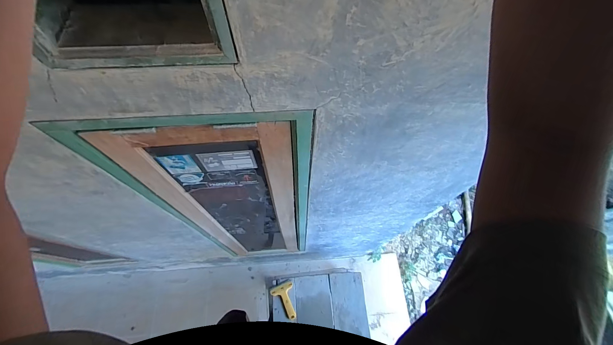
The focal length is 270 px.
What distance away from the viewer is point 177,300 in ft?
6.440

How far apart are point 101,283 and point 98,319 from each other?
22.8cm

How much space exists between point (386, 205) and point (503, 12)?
0.916m

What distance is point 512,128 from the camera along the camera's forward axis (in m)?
0.171

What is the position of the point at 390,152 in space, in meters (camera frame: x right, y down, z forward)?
(0.201, -0.048, 0.657)

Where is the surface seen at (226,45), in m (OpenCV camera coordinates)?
(-0.104, -0.167, 0.358)

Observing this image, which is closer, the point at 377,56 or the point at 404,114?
the point at 377,56

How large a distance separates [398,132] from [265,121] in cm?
27.8

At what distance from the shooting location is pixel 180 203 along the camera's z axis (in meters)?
0.850

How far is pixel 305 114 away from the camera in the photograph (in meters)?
0.507

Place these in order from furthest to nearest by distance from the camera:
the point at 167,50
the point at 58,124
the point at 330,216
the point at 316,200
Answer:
the point at 330,216
the point at 316,200
the point at 58,124
the point at 167,50

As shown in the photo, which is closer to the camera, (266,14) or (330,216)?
(266,14)

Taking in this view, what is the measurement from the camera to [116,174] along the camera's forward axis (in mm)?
646

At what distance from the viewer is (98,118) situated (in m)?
0.460

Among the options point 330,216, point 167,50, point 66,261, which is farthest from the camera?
point 66,261

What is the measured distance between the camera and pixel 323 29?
0.349 m

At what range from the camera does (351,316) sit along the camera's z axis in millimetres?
1091

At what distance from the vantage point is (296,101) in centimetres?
46.8

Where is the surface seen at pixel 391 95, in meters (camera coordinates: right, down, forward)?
(0.147, -0.134, 0.473)

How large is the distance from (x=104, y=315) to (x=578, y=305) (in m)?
2.455

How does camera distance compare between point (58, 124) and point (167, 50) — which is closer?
point (167, 50)

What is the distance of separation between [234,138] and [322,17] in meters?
0.311

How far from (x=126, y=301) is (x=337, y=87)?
7.305 feet
